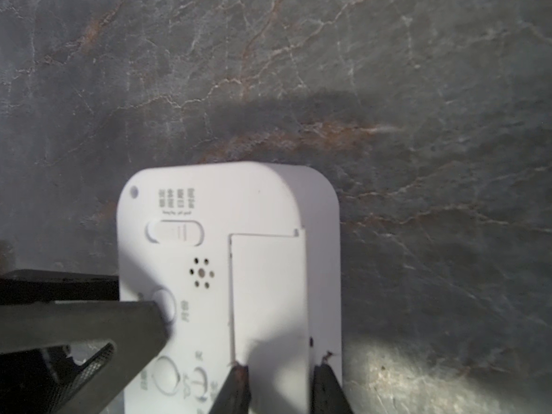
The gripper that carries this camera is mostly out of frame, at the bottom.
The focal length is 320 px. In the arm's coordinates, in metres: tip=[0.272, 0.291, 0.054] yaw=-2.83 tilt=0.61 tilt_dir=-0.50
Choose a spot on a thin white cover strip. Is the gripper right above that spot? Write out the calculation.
Thin white cover strip: pixel (271, 292)
Spot straight below the gripper: (279, 386)
Error right in the image ≈ -0.001 m
Error up in the image ≈ 0.028 m
Image right, in the arm's axes = (cos(yaw), sin(yaw)) = (cos(-2.83), sin(-2.83)) = (-0.952, -0.307)
Image up, in the arm's axes = (-sin(yaw), cos(yaw)) = (0.307, -0.952)
Move = error right × image right + error up × image up = -0.001 × (-0.952, -0.307) + 0.028 × (0.307, -0.952) = (0.010, -0.026) m
Goal = tip + move = (0.272, 0.291) + (0.010, -0.026) = (0.282, 0.265) m
Distance to move = √(0.010² + (-0.026)²) = 0.028 m
Lined up (within 0.02 m)? 0.028 ≥ 0.02, so no
